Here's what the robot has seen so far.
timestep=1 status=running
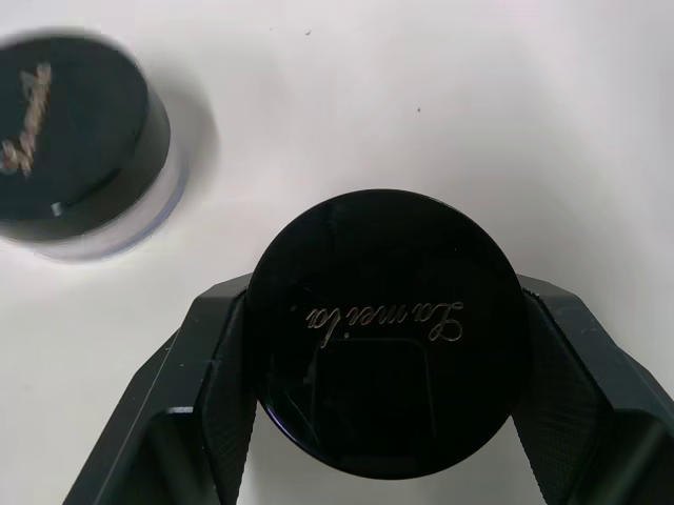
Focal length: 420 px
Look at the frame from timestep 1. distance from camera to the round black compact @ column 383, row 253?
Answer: 75 mm.
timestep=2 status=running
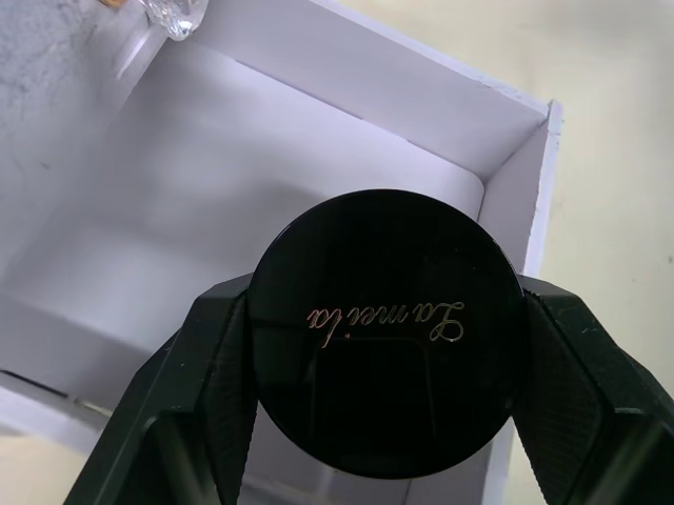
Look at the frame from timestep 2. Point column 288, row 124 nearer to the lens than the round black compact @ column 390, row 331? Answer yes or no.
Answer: No.
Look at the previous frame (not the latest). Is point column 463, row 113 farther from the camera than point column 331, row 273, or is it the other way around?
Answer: Point column 463, row 113.
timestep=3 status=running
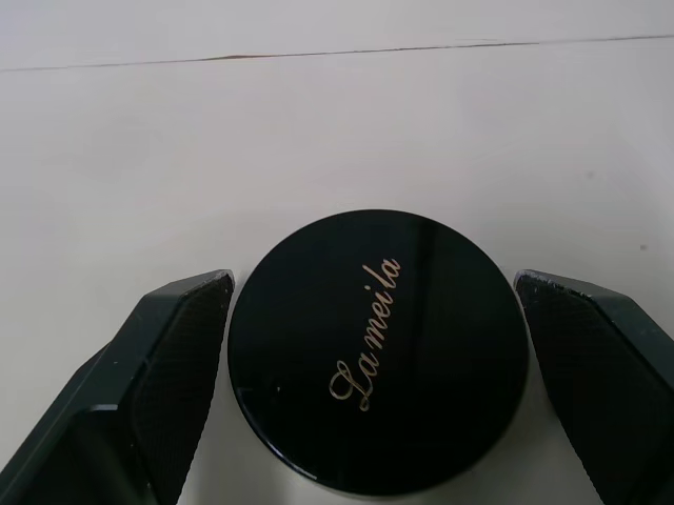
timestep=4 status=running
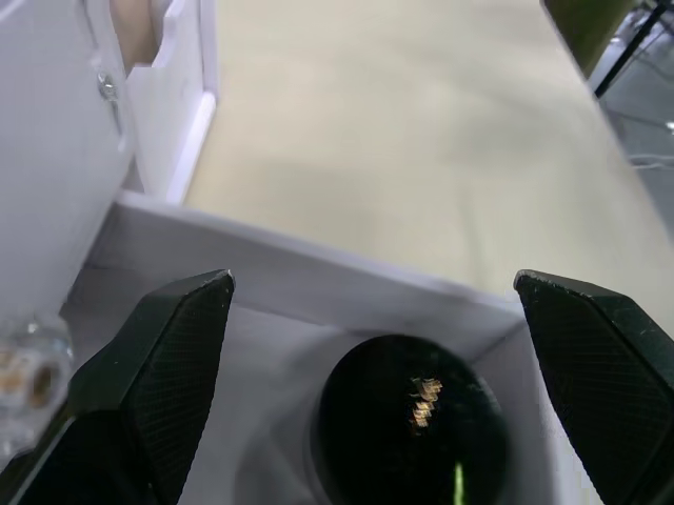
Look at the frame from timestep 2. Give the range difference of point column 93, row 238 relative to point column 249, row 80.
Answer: -34 mm.
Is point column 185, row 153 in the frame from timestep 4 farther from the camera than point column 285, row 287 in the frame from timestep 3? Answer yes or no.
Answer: Yes.
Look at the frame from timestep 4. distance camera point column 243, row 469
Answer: 116 mm.
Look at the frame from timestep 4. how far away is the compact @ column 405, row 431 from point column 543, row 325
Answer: 39 mm.
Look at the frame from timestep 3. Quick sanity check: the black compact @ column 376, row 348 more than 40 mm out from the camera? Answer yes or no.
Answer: Yes.
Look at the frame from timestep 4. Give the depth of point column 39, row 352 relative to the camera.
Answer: 68 mm.
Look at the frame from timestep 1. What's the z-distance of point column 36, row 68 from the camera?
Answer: 103 mm.
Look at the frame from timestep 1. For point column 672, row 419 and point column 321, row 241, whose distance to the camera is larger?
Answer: Point column 321, row 241.
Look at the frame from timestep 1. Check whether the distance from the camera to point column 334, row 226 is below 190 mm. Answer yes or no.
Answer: Yes.
